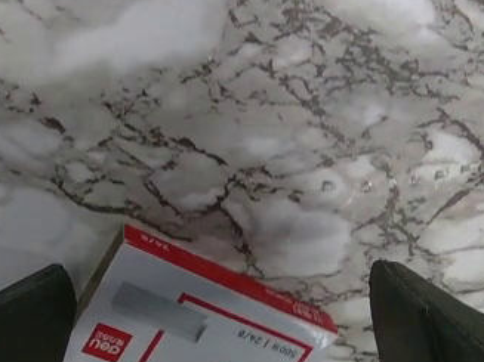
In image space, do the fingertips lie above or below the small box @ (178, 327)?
above

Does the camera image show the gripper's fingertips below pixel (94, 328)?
no

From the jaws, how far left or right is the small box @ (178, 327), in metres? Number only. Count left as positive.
+0.012

